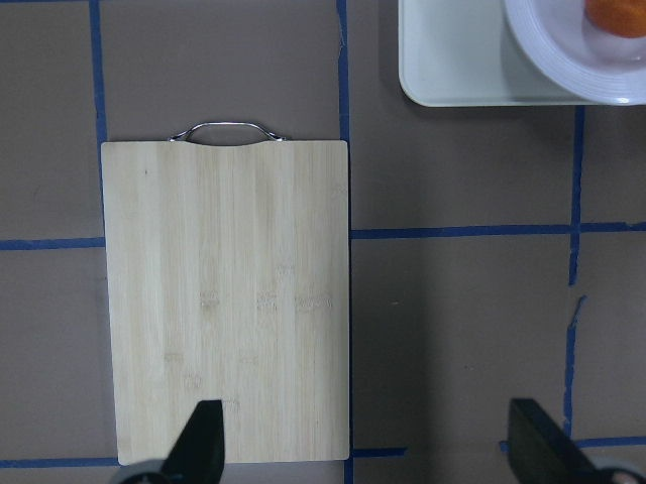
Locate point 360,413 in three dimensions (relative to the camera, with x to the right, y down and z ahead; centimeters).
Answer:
(3.8, 18.3, 50.4)

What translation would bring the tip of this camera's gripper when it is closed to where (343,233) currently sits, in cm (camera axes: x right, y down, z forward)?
(0.6, -6.8, 31.0)

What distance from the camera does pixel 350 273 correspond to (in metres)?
0.487

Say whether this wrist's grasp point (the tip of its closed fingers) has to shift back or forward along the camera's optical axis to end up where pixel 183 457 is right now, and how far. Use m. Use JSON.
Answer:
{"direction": "back", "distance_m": 0.047}

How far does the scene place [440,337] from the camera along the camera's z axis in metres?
0.497

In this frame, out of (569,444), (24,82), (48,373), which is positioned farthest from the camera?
(48,373)

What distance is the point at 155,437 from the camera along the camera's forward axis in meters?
0.481

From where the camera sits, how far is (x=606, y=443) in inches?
20.15

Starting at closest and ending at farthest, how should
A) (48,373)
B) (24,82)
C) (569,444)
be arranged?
(569,444), (24,82), (48,373)

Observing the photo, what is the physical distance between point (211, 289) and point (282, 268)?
74 mm

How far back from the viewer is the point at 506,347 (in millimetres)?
498

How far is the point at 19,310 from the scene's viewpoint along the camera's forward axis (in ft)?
1.570

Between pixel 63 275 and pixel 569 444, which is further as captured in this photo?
pixel 63 275

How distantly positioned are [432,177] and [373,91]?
106 mm

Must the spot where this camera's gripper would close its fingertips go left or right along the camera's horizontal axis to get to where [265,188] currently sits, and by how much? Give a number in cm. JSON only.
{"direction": "left", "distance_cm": 7.1}

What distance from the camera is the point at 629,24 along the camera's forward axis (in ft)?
1.348

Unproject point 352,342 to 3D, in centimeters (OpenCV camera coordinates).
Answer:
(2.9, 10.4, 49.5)

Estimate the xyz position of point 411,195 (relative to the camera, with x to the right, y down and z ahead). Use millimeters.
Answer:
(88, -50, 482)

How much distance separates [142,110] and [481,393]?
45.8 centimetres

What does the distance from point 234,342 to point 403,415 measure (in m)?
0.198

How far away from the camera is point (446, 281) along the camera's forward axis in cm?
49.1

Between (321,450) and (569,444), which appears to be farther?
(321,450)

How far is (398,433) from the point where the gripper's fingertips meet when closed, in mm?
383

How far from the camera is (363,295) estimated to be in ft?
1.611

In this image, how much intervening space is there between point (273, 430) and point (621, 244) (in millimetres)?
413

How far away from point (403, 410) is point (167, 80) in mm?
420

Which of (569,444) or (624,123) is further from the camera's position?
(624,123)
